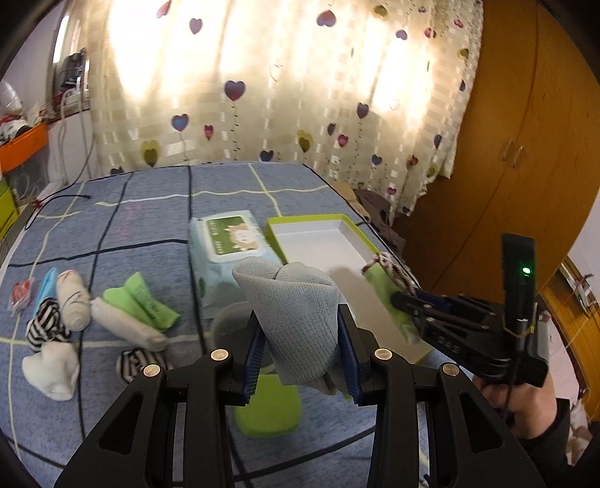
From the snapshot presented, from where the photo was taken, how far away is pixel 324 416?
0.188 metres

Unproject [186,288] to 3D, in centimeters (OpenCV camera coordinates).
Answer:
(-14.3, 4.7, 26.7)

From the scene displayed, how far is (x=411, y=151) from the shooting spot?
0.813 meters

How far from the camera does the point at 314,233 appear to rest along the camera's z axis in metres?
0.410

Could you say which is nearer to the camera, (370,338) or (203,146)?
(370,338)

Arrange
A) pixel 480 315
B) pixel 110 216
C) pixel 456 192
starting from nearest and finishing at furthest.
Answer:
pixel 480 315 < pixel 110 216 < pixel 456 192

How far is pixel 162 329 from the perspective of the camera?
216mm

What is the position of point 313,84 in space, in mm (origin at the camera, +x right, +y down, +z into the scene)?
(46, -502, 560)

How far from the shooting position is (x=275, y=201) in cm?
46.8

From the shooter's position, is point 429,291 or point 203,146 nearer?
point 203,146

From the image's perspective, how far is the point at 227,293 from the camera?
0.222m

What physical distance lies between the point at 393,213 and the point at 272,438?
106.4 centimetres

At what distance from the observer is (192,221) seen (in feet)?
0.962

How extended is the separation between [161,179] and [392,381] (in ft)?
1.869

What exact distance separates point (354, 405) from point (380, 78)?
0.949 metres

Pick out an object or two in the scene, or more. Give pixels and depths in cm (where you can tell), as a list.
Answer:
- wooden wardrobe [506, 150]
- rolled grey sock [296, 311]: 9.3 cm
- tray [278, 232]
- wipes pack [233, 237]: 25.7 cm
- lime lid [268, 405]: 14.3 cm

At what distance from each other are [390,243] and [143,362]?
0.899 m

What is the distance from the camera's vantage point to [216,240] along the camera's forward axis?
0.248 m
